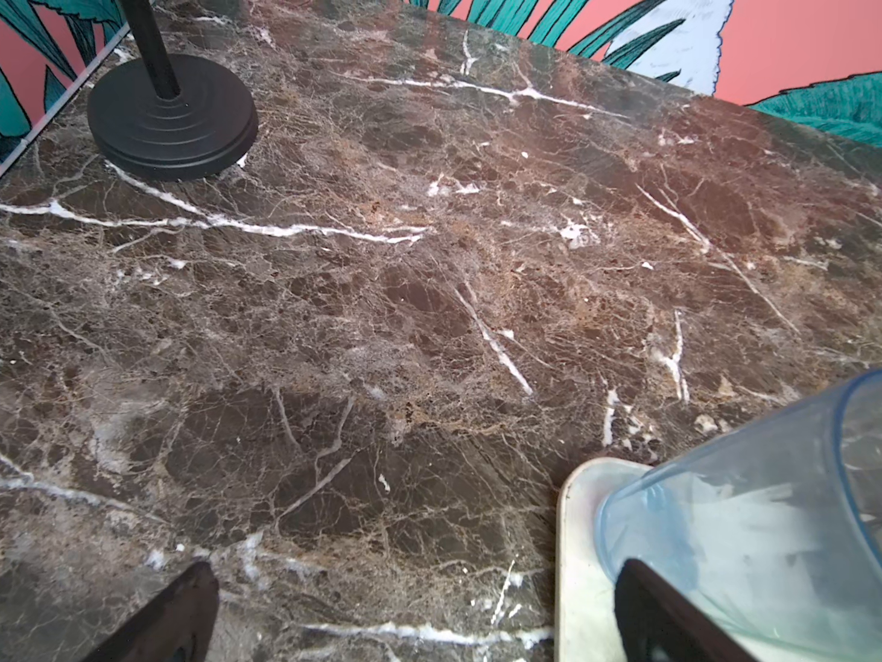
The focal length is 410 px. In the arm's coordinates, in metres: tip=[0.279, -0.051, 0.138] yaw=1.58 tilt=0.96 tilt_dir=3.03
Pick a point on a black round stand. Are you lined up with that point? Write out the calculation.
Black round stand: at (172, 119)
Going straight down, the gripper lands at: (364, 583)
Gap right in the picture ≈ -0.149 m
Gap up in the picture ≈ 0.272 m
Picture right, in the arm's axes = (cos(yaw), sin(yaw)) = (cos(1.58), sin(1.58)) = (-0.009, 1.000)
Picture up, in the arm's axes = (-sin(yaw), cos(yaw)) = (-1.000, -0.009)
Move = gap right * picture right + gap up * picture up = -0.149 * (-0.009, 1.000) + 0.272 * (-1.000, -0.009) = (-0.271, -0.151) m
Target = tip + move = (0.279, -0.051) + (-0.271, -0.151) = (0.008, -0.202) m
Distance to move = sqrt((-0.271)^2 + (-0.151)^2) = 0.310 m
Lined up (within 0.02 m)? 0.310 >= 0.02, so no
